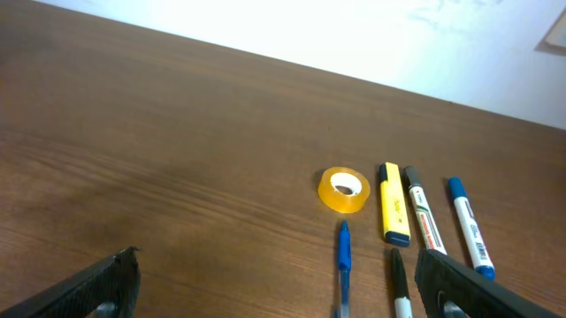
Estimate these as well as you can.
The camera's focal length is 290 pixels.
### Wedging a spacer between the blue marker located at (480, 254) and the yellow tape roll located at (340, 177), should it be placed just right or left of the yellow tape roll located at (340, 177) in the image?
right

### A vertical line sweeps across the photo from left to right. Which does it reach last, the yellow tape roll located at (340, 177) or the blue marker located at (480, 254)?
the blue marker

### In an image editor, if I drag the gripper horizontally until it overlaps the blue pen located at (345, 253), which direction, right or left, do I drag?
right

